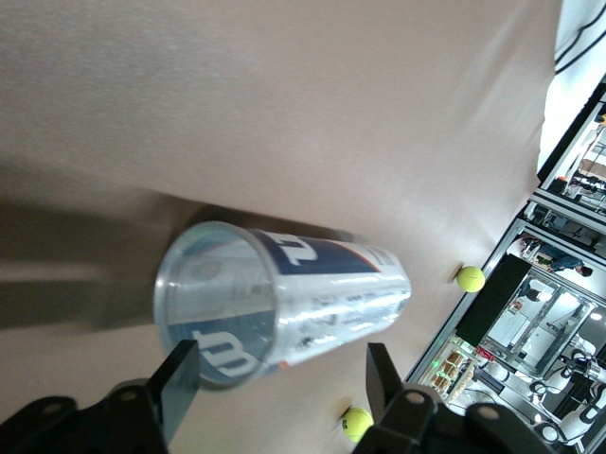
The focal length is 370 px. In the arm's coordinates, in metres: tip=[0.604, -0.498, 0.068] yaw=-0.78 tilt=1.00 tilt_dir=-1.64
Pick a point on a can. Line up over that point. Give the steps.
Can: pixel (289, 322)
Where the gripper would land: (248, 336)
Gap right in the picture ≈ 0.010 m
Gap up in the picture ≈ 0.024 m
Picture right, in the arm's axes = (cos(yaw), sin(yaw)) = (cos(-0.78), sin(-0.78)) = (0.711, -0.703)
Picture up, in the arm's axes = (-sin(yaw), cos(yaw)) = (0.703, 0.711)
Move = gap right * picture right + gap up * picture up = 0.010 * (0.711, -0.703) + 0.024 * (0.703, 0.711) = (0.024, 0.010) m
Target = tip + move = (0.604, -0.498) + (0.024, 0.010) = (0.628, -0.488) m
Distance to move = sqrt(0.024^2 + 0.010^2) = 0.026 m
Lined up to begin with (within 0.02 m)? 0.026 >= 0.02, so no
